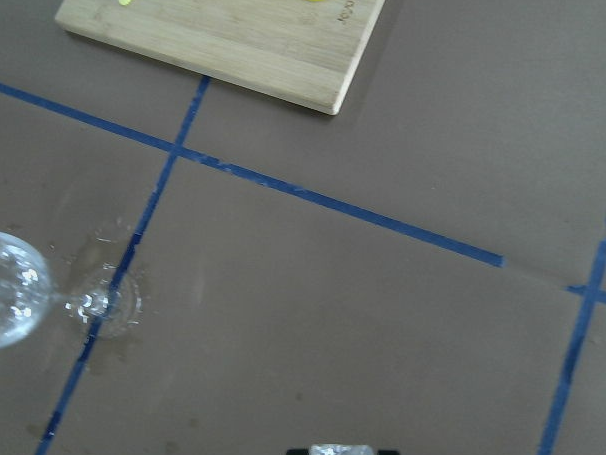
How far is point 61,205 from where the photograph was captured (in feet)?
1.539

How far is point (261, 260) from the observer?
426 mm

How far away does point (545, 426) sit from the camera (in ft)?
1.192

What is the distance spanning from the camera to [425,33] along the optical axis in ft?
1.469

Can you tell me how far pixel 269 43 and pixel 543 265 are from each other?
12.72 inches

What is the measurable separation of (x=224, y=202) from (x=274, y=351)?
0.147m

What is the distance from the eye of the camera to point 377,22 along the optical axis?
459 mm

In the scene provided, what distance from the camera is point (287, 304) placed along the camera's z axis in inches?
16.28

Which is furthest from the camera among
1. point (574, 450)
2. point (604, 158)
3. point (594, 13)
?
point (594, 13)

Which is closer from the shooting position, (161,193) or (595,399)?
(595,399)

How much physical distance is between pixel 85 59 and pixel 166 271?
257 mm

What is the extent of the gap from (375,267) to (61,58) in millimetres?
409

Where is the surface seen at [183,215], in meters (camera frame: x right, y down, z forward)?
(-0.115, -0.012, 0.447)

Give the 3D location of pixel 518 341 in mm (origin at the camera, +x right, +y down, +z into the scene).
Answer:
(177, 94, 379)

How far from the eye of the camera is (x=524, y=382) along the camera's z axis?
37.2cm

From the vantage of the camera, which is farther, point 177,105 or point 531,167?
point 177,105

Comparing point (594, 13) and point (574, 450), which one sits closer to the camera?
point (574, 450)

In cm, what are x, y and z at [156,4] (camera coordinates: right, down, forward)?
(-15.3, -23.3, 48.3)

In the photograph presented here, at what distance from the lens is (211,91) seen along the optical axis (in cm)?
47.1

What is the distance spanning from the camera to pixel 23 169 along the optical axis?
485mm

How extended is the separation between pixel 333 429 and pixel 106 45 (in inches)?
17.82

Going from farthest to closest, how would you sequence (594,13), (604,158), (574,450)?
(594,13) → (604,158) → (574,450)

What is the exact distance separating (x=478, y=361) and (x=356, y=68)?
290 mm
